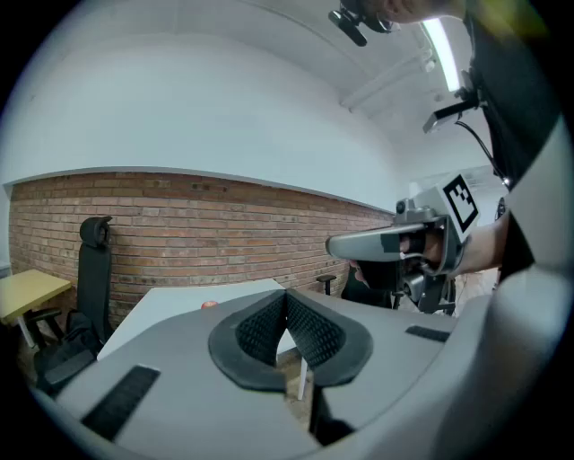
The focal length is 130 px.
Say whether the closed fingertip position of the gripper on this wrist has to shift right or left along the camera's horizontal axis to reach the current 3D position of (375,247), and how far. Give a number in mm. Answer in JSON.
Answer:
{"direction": "right", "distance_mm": 78}

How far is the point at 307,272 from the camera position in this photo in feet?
3.673

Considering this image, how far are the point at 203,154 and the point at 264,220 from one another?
561mm

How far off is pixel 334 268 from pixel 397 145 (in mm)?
3358

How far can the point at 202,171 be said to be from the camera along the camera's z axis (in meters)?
0.624

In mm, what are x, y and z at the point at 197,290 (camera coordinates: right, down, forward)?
(-506, 356, 648)

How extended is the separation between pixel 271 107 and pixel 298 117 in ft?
0.825

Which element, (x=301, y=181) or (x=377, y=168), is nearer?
(x=301, y=181)

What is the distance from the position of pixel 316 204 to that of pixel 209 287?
1046 millimetres

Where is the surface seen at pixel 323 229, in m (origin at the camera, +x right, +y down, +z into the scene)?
(0.340, 0.014, 1.231)

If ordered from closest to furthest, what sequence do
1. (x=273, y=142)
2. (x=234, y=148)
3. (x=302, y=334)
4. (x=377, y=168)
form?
(x=302, y=334) → (x=234, y=148) → (x=273, y=142) → (x=377, y=168)

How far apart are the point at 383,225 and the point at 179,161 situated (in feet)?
8.686

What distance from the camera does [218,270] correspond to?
76.8 cm

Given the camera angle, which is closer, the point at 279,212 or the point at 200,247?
the point at 200,247

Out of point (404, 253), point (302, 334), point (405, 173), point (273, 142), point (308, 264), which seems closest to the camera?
point (302, 334)

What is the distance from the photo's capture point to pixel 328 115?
117.7cm

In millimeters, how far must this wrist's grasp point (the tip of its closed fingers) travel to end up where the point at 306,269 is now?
1061

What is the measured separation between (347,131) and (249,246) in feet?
5.471

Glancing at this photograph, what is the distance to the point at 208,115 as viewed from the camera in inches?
23.93

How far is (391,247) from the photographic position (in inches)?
4.37

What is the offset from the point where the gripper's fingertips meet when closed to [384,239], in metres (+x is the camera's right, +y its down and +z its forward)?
(0.086, -0.042, 0.004)

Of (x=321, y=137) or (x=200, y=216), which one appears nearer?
(x=200, y=216)

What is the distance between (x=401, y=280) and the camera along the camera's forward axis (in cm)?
14.2

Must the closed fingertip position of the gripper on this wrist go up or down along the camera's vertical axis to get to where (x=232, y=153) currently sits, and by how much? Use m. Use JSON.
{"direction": "up", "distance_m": 0.489}

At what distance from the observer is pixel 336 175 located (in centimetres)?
116.3

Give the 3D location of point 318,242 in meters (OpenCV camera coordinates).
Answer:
(0.289, 0.127, 1.197)

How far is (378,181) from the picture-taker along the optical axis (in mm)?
1687
